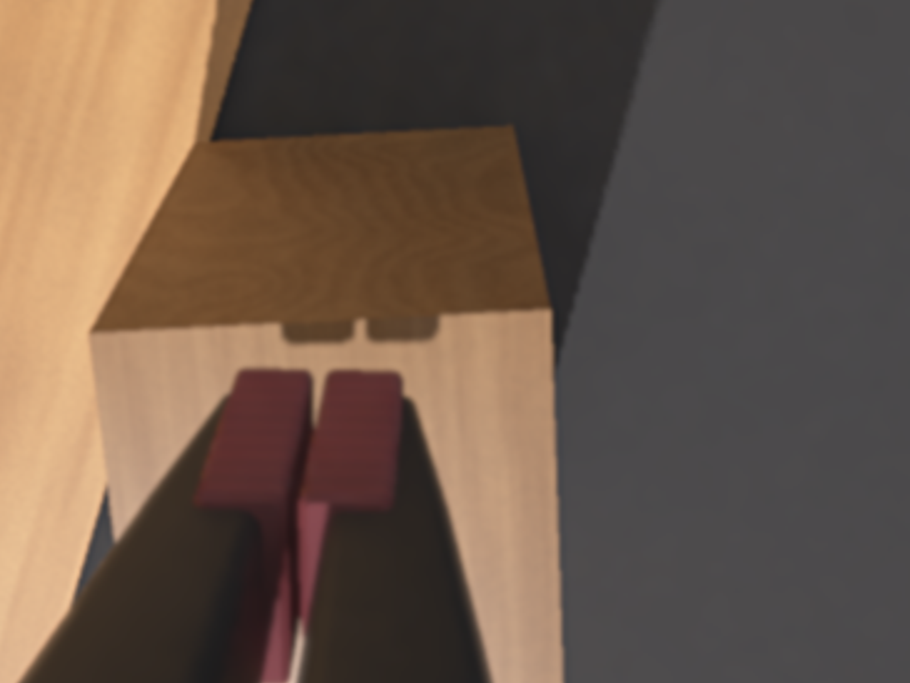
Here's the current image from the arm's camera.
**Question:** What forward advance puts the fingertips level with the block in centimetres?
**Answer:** Roughly 1.6 centimetres

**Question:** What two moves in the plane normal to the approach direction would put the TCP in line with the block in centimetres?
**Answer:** 0.2 centimetres to the right, 0.6 centimetres up

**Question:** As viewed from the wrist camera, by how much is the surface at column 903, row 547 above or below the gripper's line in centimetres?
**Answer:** 4.9 centimetres down

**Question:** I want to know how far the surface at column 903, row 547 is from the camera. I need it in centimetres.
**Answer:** Roughly 18.8 centimetres

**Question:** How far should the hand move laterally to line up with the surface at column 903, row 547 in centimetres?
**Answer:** 6.6 centimetres to the right

